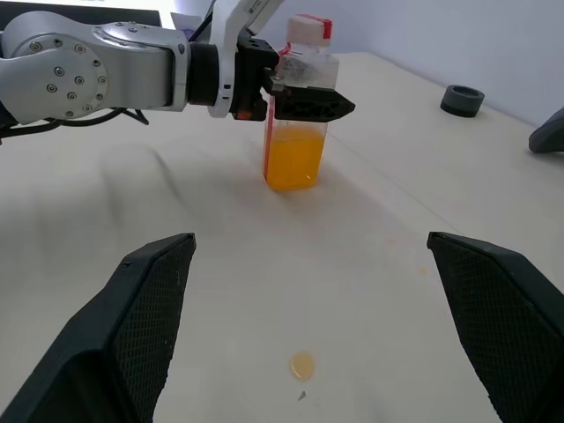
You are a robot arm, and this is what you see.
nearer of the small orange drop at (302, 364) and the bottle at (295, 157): small orange drop
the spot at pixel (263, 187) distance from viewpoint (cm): 36.5
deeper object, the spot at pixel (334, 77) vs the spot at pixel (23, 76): spot at pixel (334, 77)
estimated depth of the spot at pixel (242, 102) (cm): 29.5
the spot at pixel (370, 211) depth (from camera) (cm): 35.8
